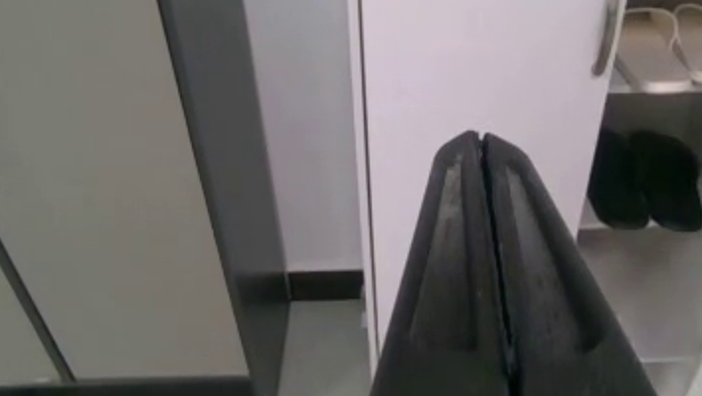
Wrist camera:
The point at x=220, y=115 sits 766 mm from the camera.
Between the point at x=6, y=66 and the point at x=321, y=58, the lens is nearest to the point at x=6, y=66.
Relative to the camera, the point at x=8, y=224 sits at a depth of 780 mm.
The camera is separated from the point at x=653, y=307 by 996 mm.
The distance between the lens and the point at x=331, y=377 is 1117 mm.
The point at x=695, y=99 is at a depth of 932 mm.
